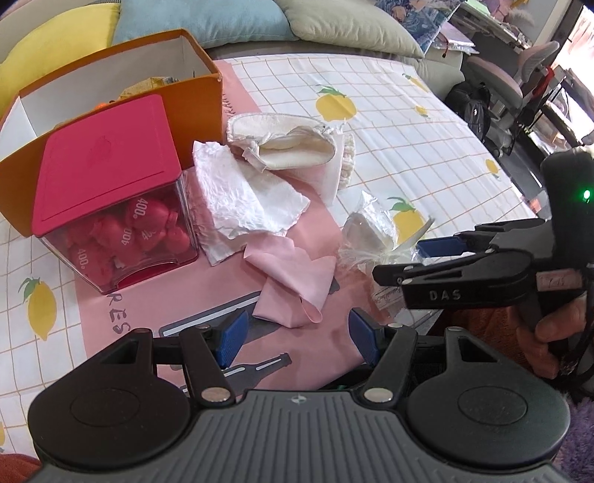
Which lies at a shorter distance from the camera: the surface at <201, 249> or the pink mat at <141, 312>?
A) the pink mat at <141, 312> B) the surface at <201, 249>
A)
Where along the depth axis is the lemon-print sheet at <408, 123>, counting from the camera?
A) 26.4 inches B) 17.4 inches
B)
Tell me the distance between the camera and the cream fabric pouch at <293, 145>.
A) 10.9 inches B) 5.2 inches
A)
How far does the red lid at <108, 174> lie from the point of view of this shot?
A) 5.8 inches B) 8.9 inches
A)
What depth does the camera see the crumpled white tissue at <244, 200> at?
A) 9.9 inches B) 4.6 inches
A)
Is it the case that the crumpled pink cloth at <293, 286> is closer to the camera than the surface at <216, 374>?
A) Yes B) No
B)
